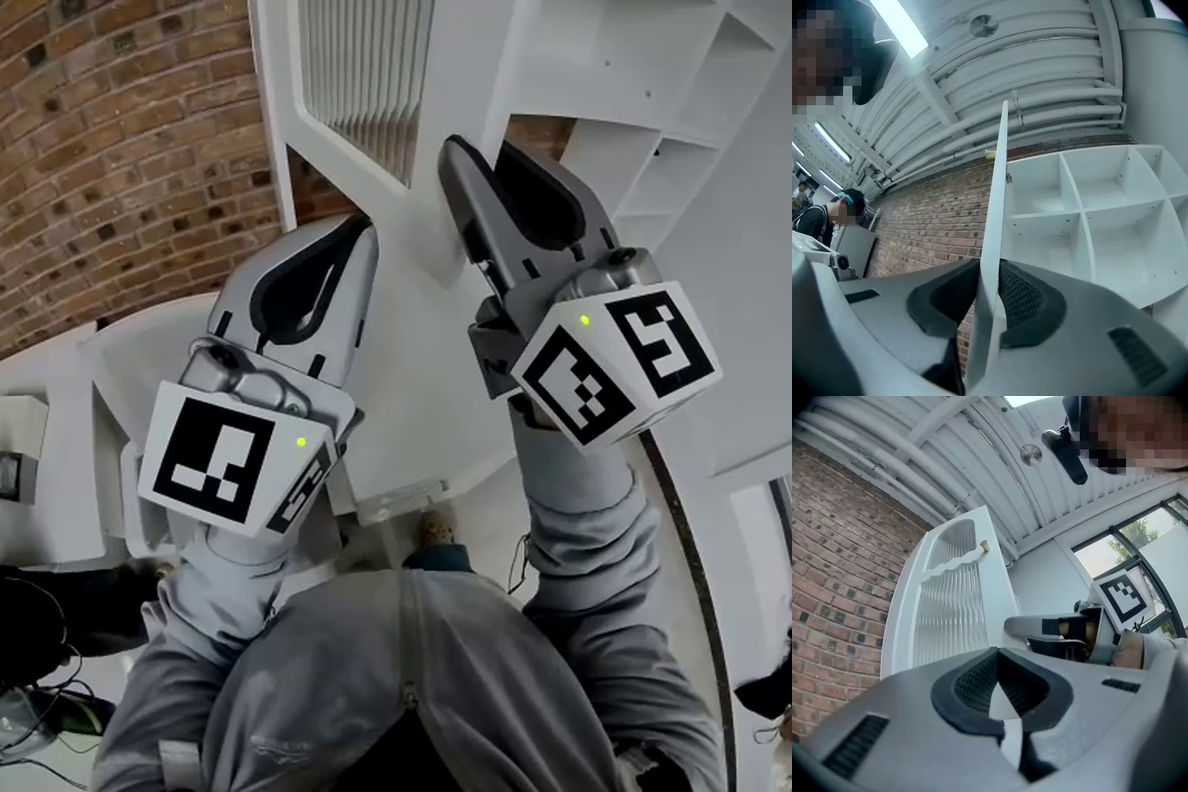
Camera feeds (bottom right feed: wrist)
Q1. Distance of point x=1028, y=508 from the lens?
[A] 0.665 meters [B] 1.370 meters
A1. [B]

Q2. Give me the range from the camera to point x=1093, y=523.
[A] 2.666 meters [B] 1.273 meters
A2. [B]

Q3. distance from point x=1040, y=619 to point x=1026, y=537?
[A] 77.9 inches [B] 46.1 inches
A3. [A]

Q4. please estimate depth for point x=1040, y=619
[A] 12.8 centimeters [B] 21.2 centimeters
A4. [A]

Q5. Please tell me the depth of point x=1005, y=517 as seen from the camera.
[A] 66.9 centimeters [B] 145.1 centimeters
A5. [B]

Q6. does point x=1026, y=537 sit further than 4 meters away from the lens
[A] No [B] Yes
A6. [A]

